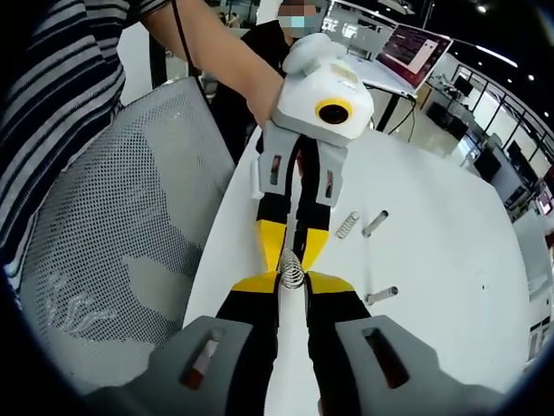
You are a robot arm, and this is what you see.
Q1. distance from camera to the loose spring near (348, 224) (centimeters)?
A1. 30.1 centimeters

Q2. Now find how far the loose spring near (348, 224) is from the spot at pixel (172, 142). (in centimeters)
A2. 29.0 centimeters

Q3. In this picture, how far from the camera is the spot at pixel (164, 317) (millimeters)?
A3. 189 millimeters

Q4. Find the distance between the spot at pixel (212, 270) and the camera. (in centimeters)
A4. 22.5 centimeters

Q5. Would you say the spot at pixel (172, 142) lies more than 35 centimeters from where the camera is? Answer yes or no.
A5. no

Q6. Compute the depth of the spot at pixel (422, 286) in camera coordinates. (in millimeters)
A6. 240 millimeters

